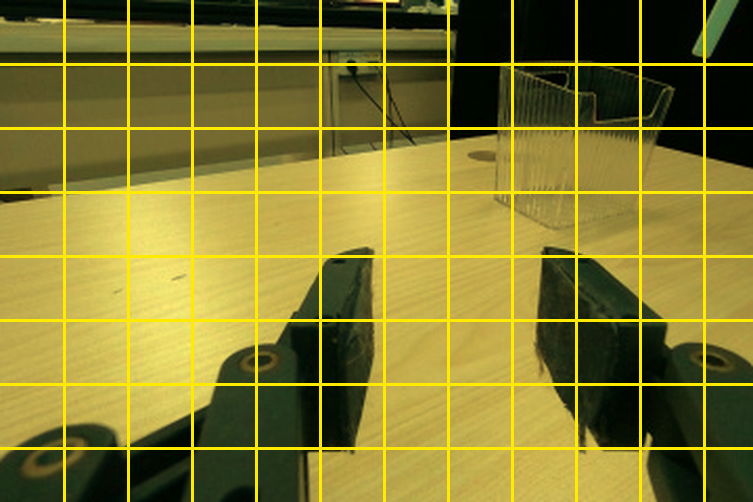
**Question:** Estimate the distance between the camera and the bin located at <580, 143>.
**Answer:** Roughly 12.6 inches from the viewpoint.

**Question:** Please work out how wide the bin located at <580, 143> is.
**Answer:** It measures about 4.9 inches.

